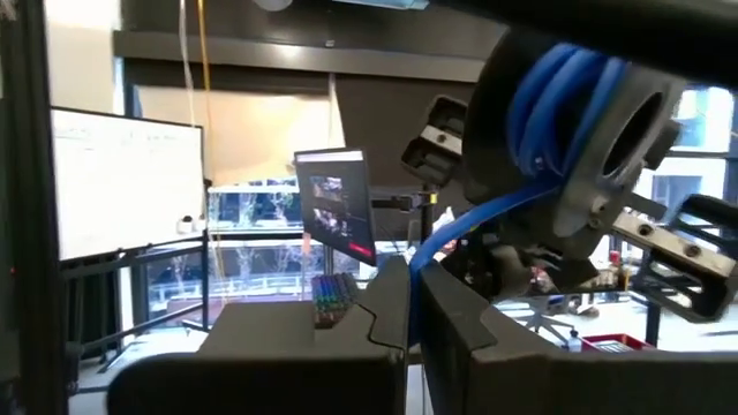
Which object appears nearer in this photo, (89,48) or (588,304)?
(89,48)

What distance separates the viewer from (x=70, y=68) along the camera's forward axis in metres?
2.55

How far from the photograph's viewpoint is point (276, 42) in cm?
315.3

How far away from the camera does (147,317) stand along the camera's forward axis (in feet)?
9.50

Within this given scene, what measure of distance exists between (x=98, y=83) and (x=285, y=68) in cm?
137.9

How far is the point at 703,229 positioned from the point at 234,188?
10.915 feet

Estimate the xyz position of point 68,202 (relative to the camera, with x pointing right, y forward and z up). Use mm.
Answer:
(-1814, 2175, 39)

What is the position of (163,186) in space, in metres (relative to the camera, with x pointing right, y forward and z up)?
(-1.553, 2.701, 0.166)

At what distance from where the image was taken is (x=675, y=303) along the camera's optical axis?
0.584ft

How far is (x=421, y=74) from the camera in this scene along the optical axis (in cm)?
344.2

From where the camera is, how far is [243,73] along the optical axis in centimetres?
314.7

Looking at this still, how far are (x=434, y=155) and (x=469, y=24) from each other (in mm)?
3792

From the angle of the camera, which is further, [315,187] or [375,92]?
[375,92]

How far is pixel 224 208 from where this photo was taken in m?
3.20

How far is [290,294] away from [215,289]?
639 millimetres

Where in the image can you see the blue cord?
[429, 247]

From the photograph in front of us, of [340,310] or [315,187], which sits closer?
[340,310]

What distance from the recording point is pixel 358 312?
0.07 meters
